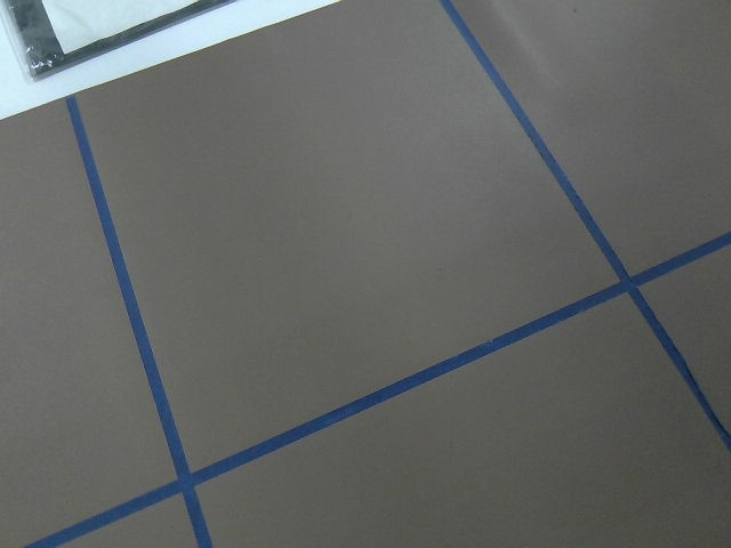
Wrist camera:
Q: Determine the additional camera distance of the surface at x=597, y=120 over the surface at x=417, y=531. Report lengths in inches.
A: 4.7
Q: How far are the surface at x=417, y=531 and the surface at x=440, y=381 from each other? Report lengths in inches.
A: 4.4
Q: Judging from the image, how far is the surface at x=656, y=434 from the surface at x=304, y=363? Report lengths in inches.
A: 11.2
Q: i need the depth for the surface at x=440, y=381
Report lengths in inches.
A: 17.0
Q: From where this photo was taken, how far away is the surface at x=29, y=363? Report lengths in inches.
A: 17.3
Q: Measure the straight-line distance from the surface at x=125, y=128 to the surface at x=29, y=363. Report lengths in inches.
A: 9.2
